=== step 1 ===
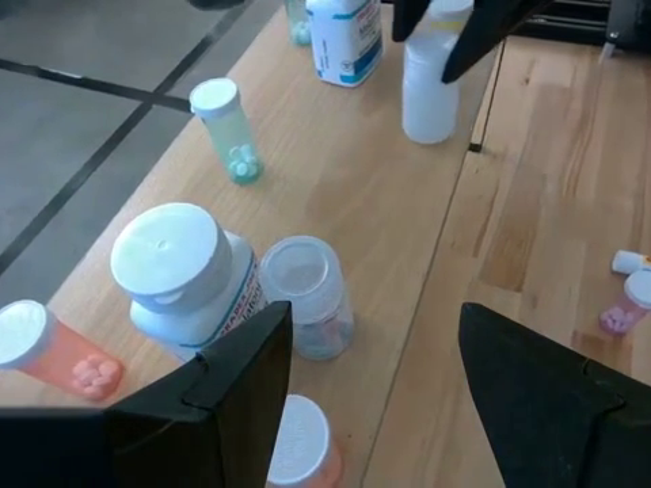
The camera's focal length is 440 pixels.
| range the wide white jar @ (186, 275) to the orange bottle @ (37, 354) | 76mm. |
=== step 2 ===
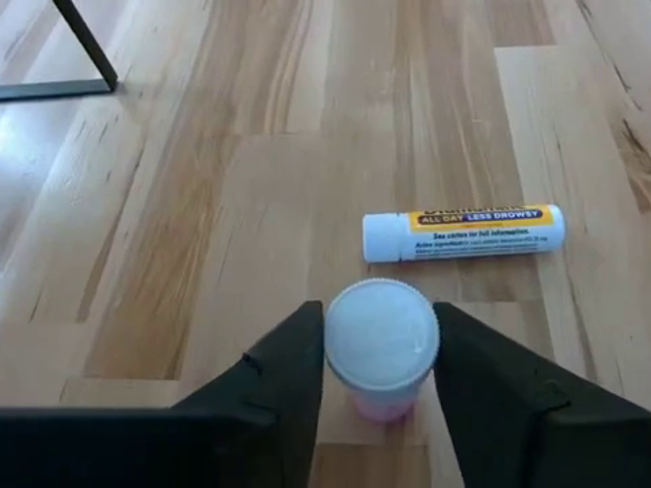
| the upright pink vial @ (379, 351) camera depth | 93mm. |
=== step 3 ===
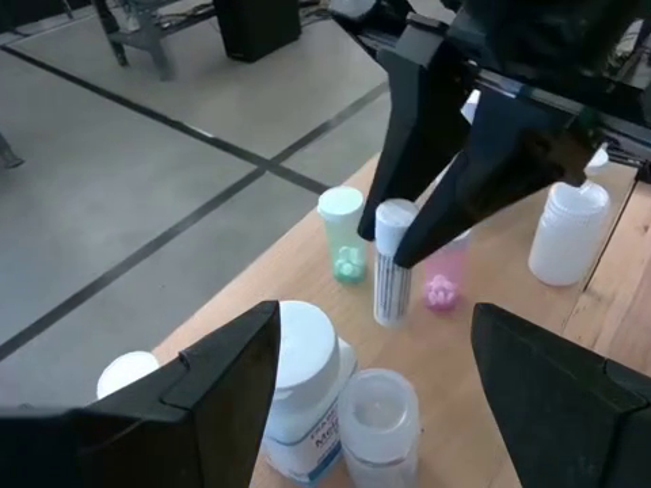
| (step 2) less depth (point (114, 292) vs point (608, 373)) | Point (608, 373). |
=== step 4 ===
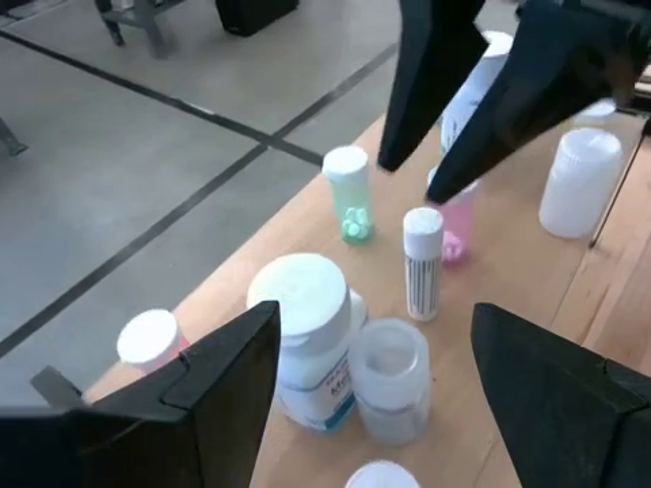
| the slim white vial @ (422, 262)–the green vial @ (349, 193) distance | 79mm. |
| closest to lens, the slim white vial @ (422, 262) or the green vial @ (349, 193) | The slim white vial. |
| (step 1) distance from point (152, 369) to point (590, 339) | 321mm. |
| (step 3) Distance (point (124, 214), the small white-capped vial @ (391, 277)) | 2059mm. |
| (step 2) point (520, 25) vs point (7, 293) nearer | Point (7, 293). |
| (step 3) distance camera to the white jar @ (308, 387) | 158mm. |
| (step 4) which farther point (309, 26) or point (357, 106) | Point (309, 26). |
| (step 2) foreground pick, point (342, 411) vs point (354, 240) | Point (342, 411). |
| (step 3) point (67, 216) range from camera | 2091mm. |
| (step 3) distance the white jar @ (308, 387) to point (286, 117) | 2485mm. |
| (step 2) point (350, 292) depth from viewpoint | 101mm. |
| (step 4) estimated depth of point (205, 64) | 2871mm. |
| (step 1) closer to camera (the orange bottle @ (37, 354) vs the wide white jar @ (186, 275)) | The wide white jar. |
